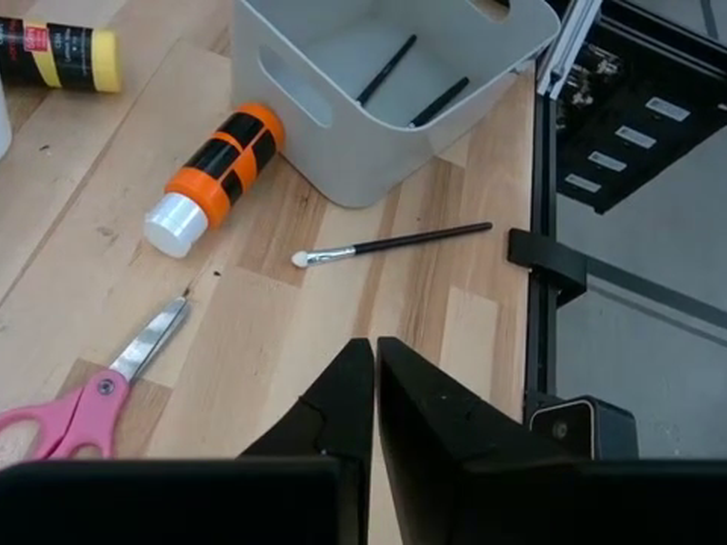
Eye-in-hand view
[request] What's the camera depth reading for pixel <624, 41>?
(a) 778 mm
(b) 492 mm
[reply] (b)
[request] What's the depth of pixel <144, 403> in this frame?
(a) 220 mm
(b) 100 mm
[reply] (a)
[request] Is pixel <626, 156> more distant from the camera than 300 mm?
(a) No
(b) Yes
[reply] (b)
